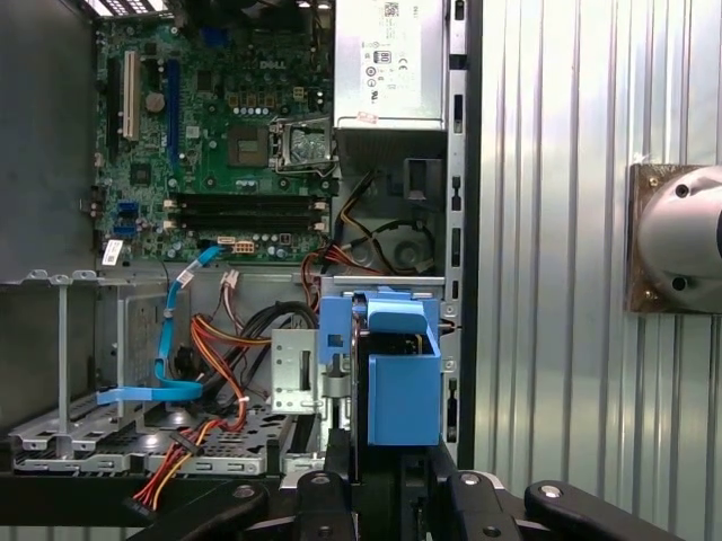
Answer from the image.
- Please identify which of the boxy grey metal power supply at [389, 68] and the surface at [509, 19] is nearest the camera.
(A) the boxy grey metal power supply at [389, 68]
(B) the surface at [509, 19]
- (A)
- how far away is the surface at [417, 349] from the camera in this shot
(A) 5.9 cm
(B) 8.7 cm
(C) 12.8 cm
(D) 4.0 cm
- (C)
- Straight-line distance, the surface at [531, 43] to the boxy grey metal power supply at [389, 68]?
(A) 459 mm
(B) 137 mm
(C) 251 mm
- (C)
